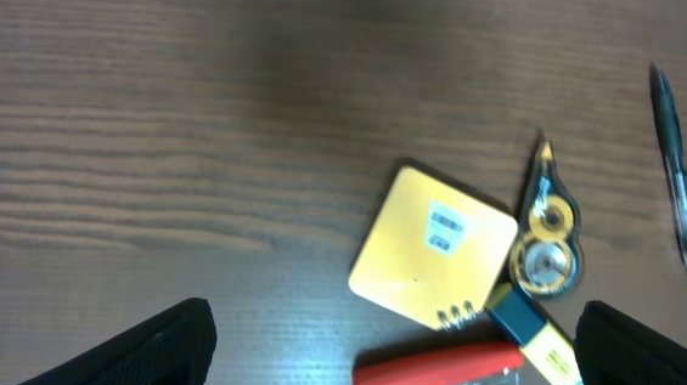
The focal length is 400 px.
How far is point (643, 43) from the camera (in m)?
0.26
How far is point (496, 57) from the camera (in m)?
0.25
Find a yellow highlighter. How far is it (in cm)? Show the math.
Pixel: (544, 345)
Endpoints: (525, 357), (556, 329)
Size in the image = √((556 − 525)² + (357 − 329)²) = 42 px
Real size ≈ 2.5 cm
Depth = focal length × real size / size in the image = 400 × 2.5 / 42 = 23.8 cm
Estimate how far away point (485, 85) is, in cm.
25.1
